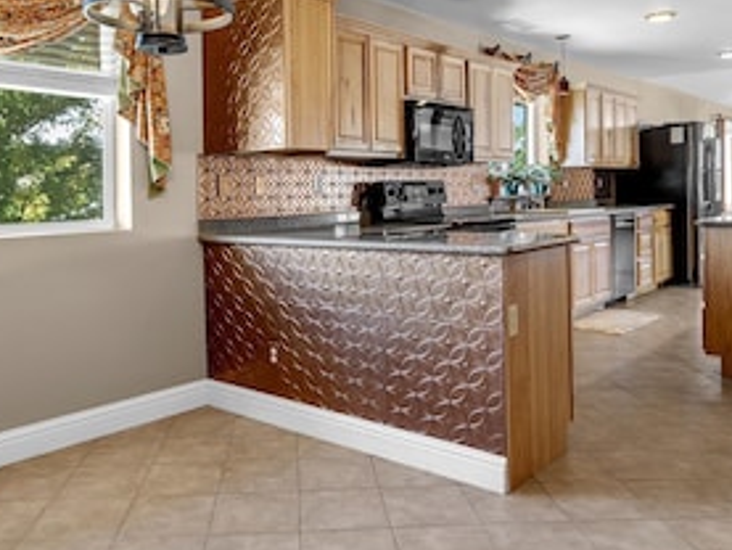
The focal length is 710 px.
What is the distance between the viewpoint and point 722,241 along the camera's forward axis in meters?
4.35

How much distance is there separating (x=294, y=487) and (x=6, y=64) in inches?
85.5

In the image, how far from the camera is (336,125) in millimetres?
3932

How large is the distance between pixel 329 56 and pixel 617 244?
428 centimetres

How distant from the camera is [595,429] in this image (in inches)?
140

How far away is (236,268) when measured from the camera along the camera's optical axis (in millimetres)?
3626

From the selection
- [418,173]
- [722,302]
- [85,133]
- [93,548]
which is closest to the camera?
[93,548]

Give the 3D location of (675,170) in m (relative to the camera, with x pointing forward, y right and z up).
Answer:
(8.15, 3.37, 1.20)

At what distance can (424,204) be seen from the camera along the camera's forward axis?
16.7 feet

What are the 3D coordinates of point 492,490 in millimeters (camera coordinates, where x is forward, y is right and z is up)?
(2802, 456, -796)

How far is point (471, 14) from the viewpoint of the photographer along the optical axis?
17.4 ft

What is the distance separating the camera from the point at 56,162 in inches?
127

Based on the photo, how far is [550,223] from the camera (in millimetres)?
5954

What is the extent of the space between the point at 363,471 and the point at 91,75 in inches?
86.6

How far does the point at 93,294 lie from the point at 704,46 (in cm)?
615

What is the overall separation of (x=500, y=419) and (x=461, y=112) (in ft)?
9.16

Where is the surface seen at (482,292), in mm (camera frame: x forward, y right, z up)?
(2770, 425, -53)

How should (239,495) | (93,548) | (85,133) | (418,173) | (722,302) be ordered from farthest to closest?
1. (418,173)
2. (722,302)
3. (85,133)
4. (239,495)
5. (93,548)

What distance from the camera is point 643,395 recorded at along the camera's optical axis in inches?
162

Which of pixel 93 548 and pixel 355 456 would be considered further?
pixel 355 456

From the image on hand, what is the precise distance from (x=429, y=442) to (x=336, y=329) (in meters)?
0.64

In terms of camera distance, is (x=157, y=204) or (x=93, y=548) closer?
(x=93, y=548)
